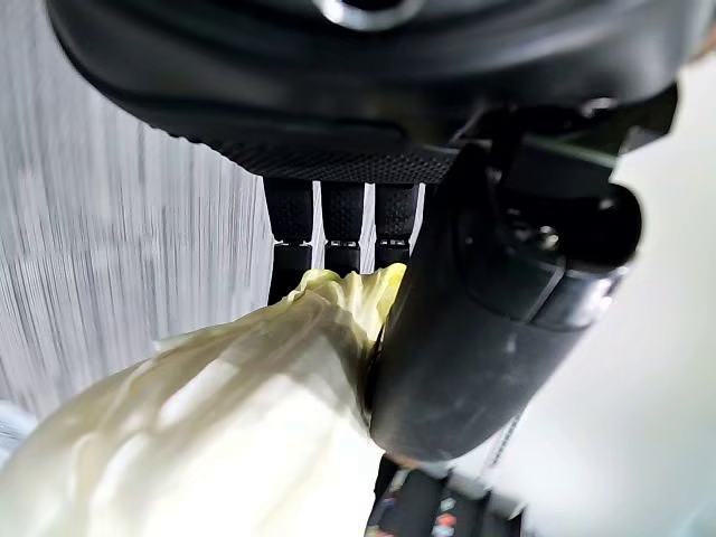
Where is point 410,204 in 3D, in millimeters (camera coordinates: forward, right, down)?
(136, 14, -32)

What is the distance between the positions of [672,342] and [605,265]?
1.411 m

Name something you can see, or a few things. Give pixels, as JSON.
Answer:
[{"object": "cabbage", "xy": [224, 426]}]

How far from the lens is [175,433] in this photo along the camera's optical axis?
7.2 cm

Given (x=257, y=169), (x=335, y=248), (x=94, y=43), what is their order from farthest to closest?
(x=335, y=248) → (x=257, y=169) → (x=94, y=43)

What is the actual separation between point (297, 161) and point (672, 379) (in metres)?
1.484

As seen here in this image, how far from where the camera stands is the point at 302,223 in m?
0.141

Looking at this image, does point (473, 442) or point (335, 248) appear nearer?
point (473, 442)

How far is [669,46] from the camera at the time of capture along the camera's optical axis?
0.150ft

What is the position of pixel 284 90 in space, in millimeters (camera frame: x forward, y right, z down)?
(46, -12, -26)

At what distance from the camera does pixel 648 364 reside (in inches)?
44.78

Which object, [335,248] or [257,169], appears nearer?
[257,169]

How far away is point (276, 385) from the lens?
8.3 cm

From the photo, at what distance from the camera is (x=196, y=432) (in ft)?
0.239

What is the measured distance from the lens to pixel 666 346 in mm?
1103

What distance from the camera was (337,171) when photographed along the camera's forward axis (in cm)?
9.5
